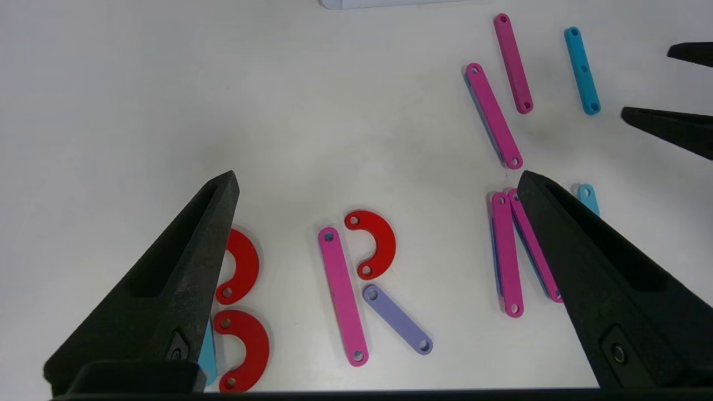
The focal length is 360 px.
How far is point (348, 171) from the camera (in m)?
0.371
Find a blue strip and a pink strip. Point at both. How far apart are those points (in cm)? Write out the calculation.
Blue strip: pixel (572, 35), depth: about 45.2 cm
Pink strip: pixel (330, 244), depth: about 34.4 cm
Offset across the image: about 39.2 cm
Depth offset = 45.2 - 34.4 = 10.8 cm
Total distance = sqrt(offset across the image^2 + depth offset^2) = sqrt(39.2^2 + 10.8^2) = 40.7 cm
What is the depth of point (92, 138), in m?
0.334
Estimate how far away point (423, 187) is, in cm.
38.3
